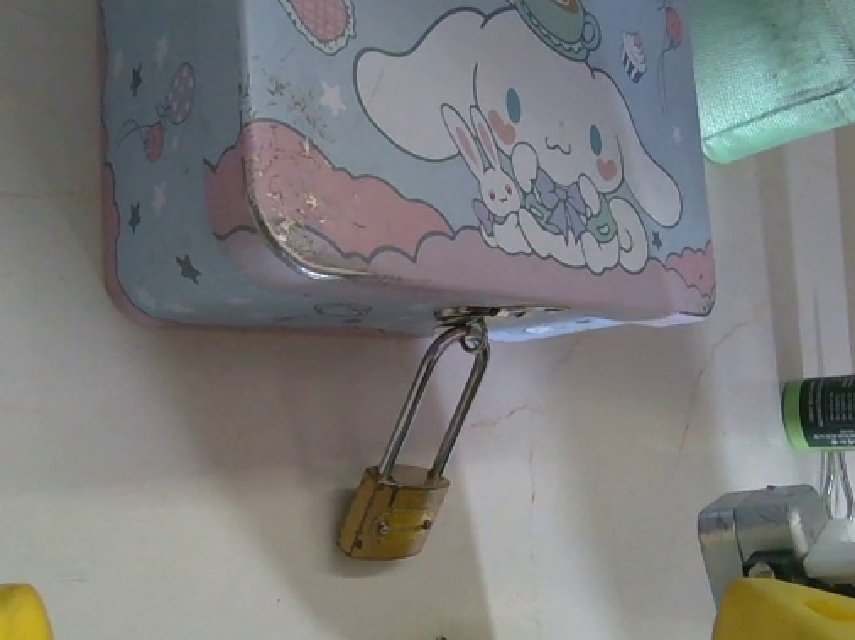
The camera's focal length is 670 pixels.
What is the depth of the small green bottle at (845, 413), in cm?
43.5
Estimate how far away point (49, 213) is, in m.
0.155
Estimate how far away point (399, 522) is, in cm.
19.2
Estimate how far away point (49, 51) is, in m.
0.158
